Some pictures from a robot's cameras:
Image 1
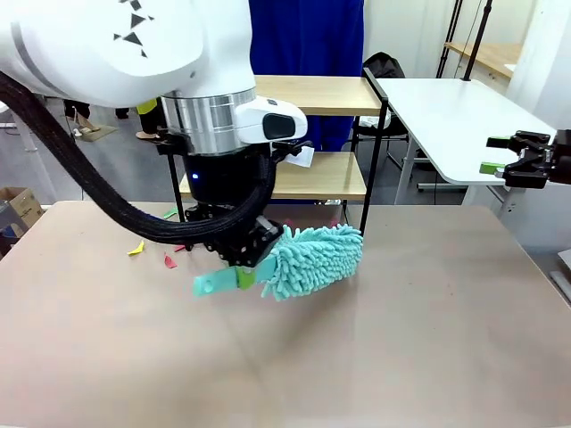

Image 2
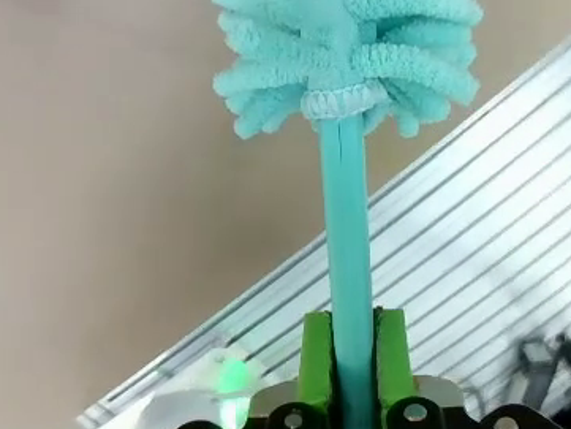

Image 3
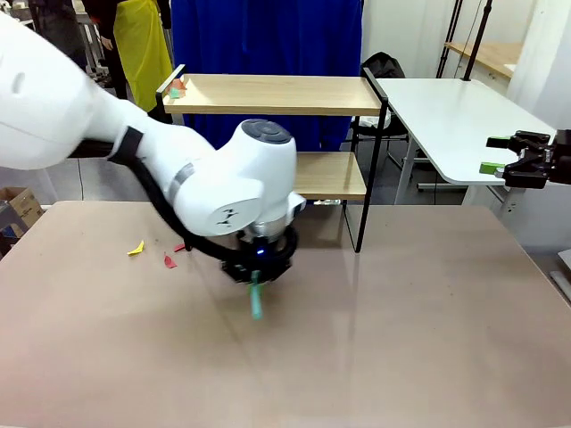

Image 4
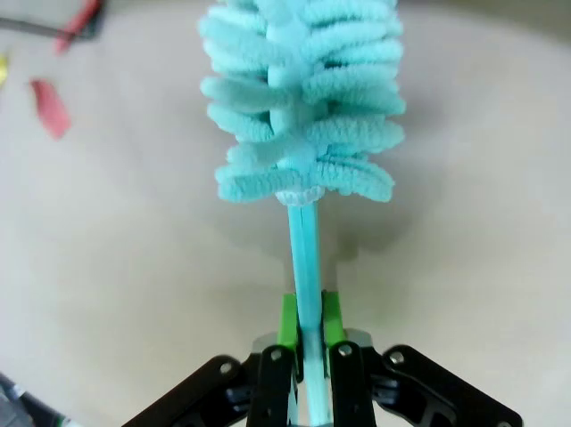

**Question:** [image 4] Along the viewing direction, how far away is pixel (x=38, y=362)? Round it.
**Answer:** 25 centimeters or so.

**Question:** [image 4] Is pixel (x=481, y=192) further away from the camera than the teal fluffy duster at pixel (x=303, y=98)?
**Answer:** Yes

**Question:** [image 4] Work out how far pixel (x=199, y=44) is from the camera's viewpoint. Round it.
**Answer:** The depth is 15 centimeters.

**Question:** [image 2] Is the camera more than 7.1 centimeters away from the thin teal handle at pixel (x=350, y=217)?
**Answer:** Yes

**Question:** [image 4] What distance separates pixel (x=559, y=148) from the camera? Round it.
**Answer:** It's about 13 centimeters away.

